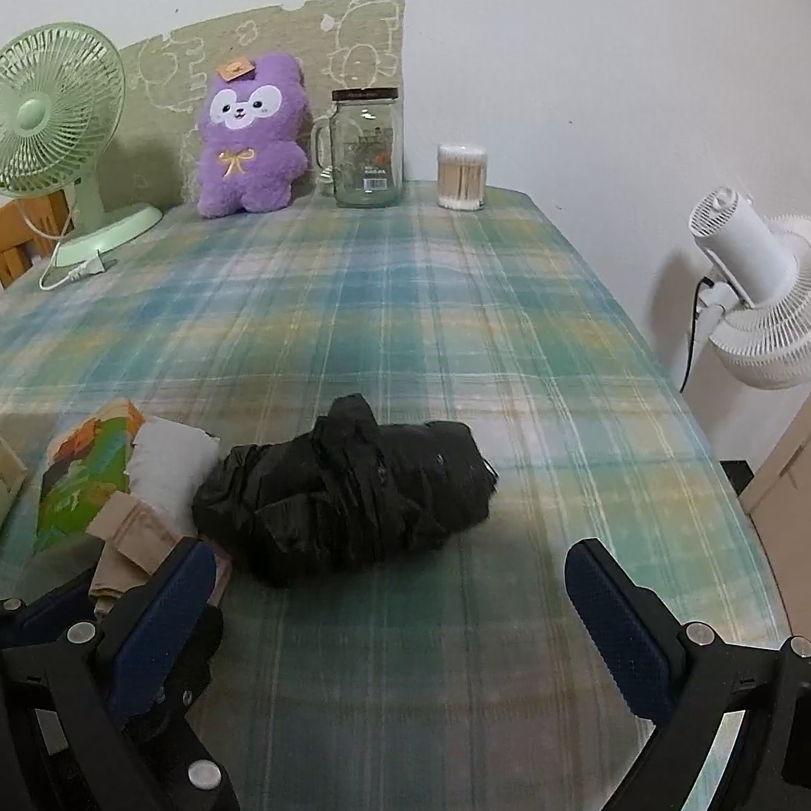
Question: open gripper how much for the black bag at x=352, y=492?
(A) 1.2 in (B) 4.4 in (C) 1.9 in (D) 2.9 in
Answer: C

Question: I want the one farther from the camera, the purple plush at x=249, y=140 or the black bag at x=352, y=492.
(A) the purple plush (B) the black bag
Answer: A

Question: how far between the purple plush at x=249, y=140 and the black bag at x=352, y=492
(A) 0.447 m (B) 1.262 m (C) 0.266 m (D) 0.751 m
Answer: A

